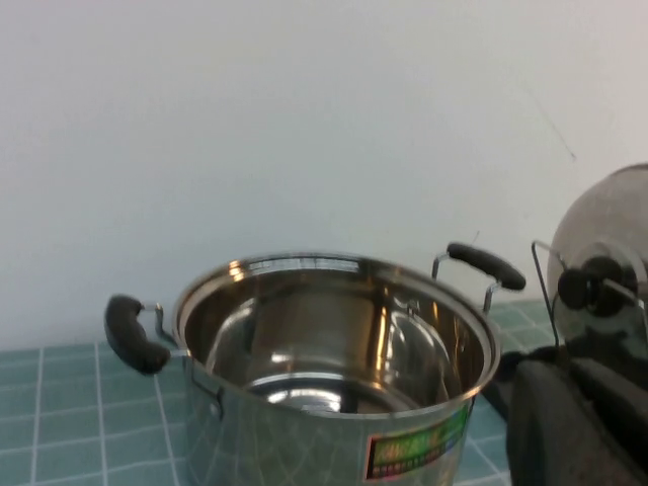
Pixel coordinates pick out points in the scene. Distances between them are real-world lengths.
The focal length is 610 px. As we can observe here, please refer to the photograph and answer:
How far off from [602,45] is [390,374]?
42.8 centimetres

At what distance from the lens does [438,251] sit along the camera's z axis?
2.373 ft

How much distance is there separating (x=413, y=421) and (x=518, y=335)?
0.39 m

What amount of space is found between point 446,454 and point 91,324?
15.49 inches

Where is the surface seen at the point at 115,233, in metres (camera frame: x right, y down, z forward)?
(-0.198, -0.017, 0.596)

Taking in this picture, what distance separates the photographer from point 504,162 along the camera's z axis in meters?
0.70

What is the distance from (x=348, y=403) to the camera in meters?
0.55

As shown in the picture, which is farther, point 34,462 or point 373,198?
point 373,198

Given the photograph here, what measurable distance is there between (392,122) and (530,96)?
0.16 m

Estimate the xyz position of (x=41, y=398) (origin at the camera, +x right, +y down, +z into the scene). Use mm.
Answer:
(-245, 129, 541)

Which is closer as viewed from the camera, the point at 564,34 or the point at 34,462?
the point at 34,462

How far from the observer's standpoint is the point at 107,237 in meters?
0.59

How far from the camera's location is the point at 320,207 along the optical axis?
65.0 centimetres

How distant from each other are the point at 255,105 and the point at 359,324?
0.23 m

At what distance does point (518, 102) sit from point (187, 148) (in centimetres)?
35.8

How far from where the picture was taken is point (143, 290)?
630 millimetres

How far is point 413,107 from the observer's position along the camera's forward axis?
2.079 feet

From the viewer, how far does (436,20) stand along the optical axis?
60.1 centimetres

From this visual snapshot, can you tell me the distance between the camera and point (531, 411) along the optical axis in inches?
3.86

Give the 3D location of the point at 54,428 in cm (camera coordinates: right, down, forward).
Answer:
(-21.9, 14.7, 50.8)
